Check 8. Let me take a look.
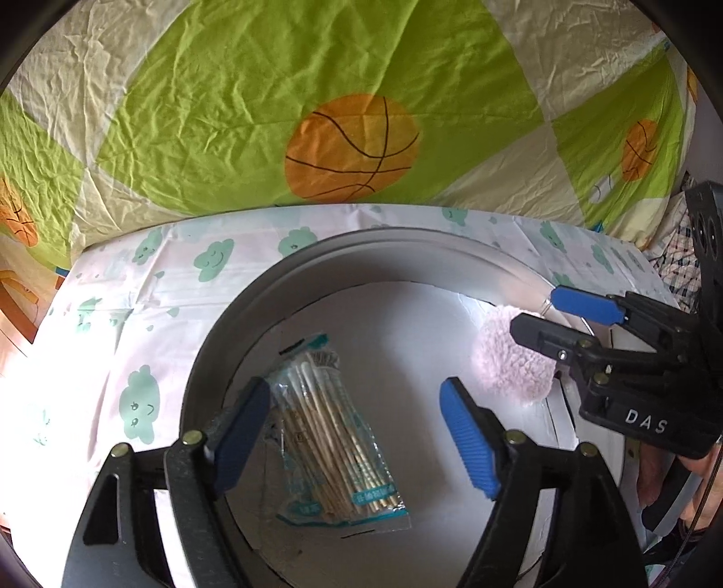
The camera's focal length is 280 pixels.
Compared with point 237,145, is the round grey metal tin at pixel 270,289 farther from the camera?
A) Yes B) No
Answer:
B)
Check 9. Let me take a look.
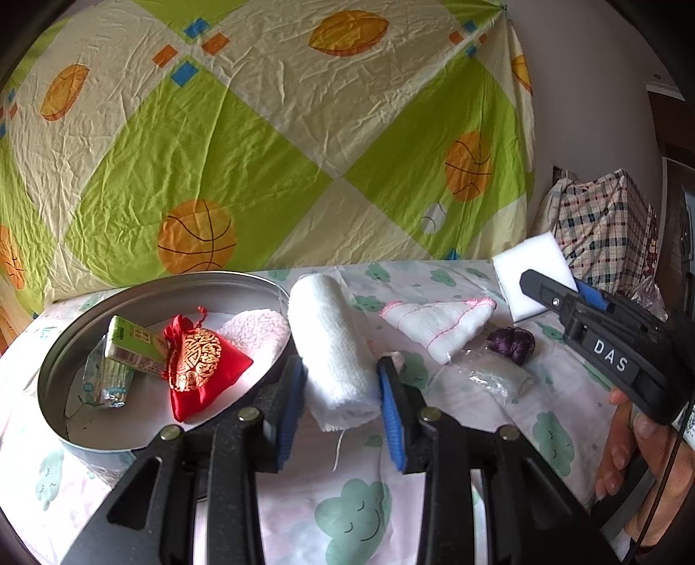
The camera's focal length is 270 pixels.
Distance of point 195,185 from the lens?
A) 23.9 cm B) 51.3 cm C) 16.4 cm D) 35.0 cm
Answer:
D)
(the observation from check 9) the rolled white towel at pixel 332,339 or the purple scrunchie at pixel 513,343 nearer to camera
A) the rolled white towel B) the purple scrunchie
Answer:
A)
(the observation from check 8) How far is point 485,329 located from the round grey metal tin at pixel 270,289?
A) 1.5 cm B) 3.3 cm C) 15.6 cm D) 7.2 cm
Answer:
C)
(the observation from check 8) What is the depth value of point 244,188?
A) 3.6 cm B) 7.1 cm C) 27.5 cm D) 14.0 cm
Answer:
C)
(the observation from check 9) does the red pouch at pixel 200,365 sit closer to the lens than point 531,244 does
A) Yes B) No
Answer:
B)
